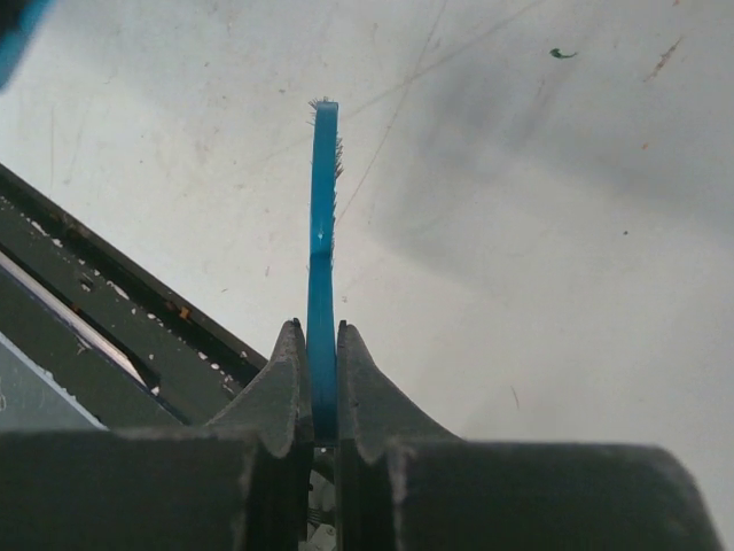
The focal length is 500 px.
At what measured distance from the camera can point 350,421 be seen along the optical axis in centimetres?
7.8

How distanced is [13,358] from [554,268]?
1.528ft

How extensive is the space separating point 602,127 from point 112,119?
1.083 ft

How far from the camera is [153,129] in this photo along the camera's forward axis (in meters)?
0.349

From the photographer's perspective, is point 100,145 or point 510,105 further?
point 100,145

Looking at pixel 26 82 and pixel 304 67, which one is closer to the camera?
pixel 304 67

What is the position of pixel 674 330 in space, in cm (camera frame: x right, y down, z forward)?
(15.9, 2.8, 26.6)

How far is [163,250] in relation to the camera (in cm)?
36.3

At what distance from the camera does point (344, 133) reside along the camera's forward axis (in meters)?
0.304

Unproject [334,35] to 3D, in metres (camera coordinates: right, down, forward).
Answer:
(-0.020, -0.145, 0.296)

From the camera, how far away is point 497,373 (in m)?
0.299

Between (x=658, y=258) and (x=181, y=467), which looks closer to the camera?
(x=181, y=467)

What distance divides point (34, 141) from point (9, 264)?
116 millimetres

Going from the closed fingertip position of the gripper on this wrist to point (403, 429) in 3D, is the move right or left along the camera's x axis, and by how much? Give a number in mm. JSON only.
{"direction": "right", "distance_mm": 18}

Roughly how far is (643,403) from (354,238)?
0.186 m

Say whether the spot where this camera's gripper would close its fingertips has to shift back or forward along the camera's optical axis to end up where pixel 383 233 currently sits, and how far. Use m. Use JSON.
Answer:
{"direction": "forward", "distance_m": 0.158}

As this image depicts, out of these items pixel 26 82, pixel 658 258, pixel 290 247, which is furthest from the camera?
pixel 26 82

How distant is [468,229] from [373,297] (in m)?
0.073

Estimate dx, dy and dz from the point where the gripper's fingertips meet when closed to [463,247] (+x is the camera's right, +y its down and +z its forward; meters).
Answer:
(0.068, -0.033, 0.144)

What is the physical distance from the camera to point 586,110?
0.262 metres

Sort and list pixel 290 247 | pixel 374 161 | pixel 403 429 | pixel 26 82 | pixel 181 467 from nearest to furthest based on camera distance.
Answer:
1. pixel 181 467
2. pixel 403 429
3. pixel 374 161
4. pixel 290 247
5. pixel 26 82

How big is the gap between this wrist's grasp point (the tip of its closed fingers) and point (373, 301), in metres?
0.169

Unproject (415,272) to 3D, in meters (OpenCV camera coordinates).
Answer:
(0.029, -0.002, 0.305)

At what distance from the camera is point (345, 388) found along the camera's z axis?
0.305 ft

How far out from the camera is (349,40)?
29.4cm

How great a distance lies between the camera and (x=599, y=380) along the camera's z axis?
0.282 metres

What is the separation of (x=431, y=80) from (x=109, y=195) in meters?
0.258
